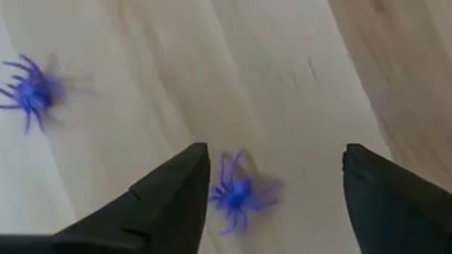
<question>Tell me if the tool tip is pointed at the purple spider at column 37, row 89 with no more than 4 centimetres of miss. Write 1 for yes and 0 for no.</question>
<answer>0</answer>
